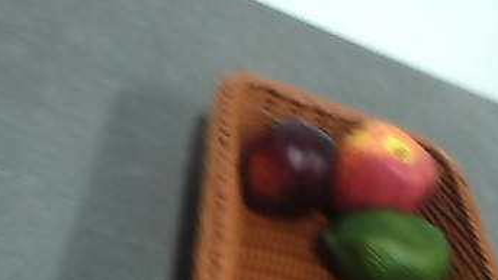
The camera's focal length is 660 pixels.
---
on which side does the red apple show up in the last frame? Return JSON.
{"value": "right"}

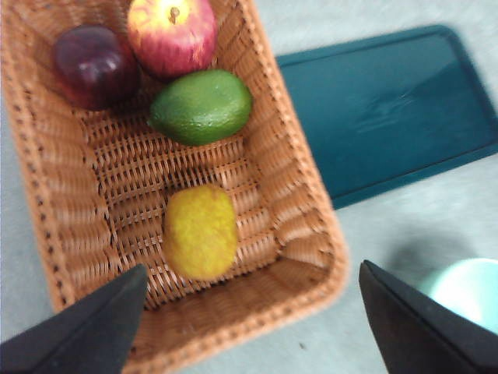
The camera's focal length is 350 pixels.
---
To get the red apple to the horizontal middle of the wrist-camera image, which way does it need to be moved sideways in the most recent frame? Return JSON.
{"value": "right"}

